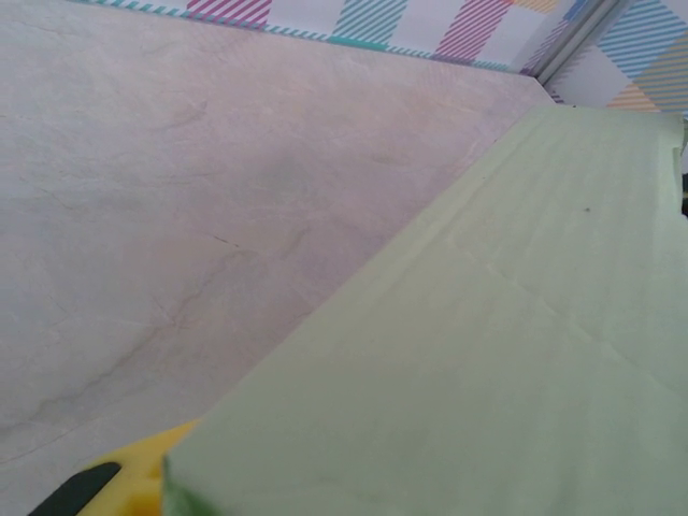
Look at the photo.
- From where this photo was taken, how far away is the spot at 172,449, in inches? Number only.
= 2.6
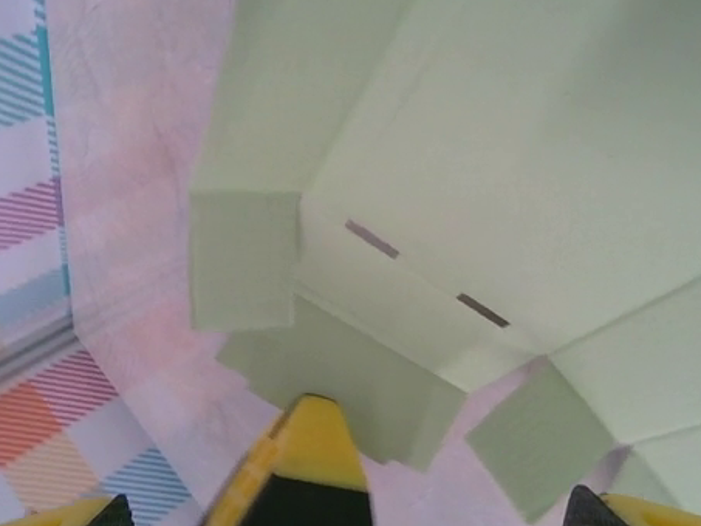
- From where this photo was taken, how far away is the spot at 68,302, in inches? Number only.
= 31.4
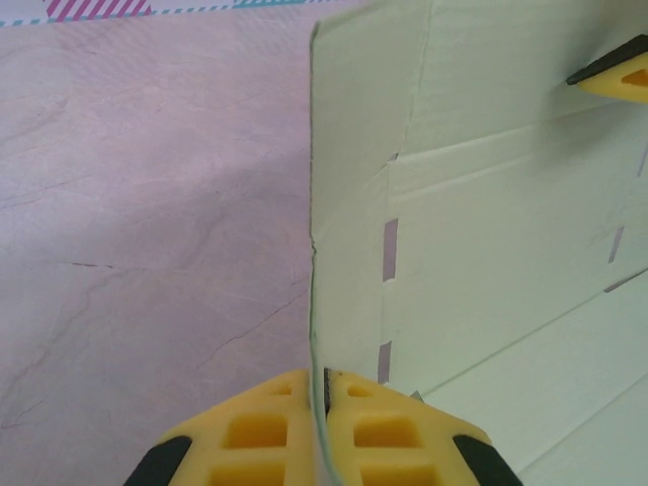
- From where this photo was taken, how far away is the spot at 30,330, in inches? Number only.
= 6.1
